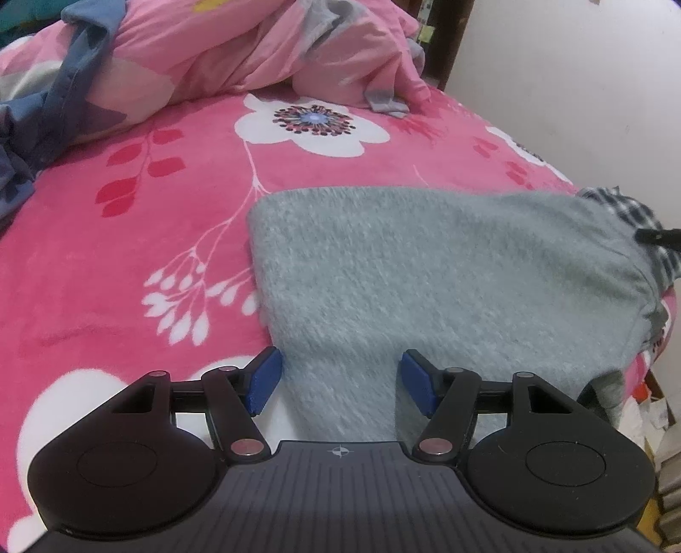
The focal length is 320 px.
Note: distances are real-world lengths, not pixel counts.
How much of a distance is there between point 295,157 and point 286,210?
7.49 inches

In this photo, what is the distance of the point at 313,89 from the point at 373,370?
542 mm

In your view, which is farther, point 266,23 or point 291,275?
point 266,23

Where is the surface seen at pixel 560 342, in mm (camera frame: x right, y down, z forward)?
(145, 43, 170)

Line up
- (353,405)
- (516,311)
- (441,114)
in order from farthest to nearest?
(441,114), (516,311), (353,405)

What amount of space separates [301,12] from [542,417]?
624 mm

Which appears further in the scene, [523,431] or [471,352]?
[471,352]

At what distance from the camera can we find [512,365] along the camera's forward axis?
0.150 metres

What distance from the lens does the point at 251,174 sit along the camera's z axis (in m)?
0.320

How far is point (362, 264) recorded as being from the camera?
17.6 cm

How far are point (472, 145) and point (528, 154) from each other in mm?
225

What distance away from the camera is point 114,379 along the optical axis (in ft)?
0.460

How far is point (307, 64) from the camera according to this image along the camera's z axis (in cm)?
46.2

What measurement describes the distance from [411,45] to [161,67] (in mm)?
647

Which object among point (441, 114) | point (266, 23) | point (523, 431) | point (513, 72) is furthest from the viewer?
point (513, 72)

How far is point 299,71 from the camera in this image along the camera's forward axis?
478mm

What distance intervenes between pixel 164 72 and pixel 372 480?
1.617ft

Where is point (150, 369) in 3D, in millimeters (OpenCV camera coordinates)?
(-110, 53, 152)

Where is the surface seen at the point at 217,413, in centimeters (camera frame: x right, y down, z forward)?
(-3.3, 3.6, 7.3)

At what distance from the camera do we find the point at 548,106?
1.170 meters

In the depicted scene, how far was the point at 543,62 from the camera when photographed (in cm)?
109.2

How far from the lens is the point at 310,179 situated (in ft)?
1.094
